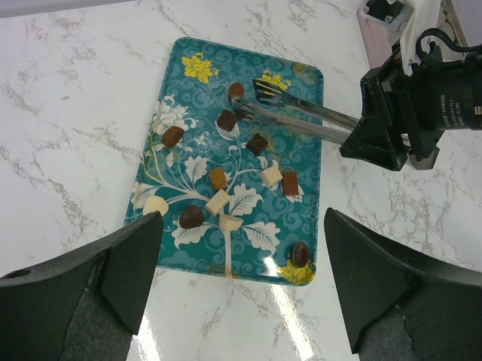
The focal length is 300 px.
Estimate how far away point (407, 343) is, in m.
0.074
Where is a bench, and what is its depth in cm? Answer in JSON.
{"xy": [68, 113], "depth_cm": 43.5}
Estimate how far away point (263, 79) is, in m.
0.511
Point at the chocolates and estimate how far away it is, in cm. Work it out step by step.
Position in the image: (257, 144)
Edge pixels: (251, 151), (264, 137)
Apparent size = sqrt((264 - 251)^2 + (151 - 137)^2) = 19 px
True size ≈ 2.9 cm
Distance from the camera = focal length * true size / apparent size = 300 * 2.9 / 19 = 45.8 cm
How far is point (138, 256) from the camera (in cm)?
11.7
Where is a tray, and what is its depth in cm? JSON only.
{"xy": [301, 226], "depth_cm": 43.8}
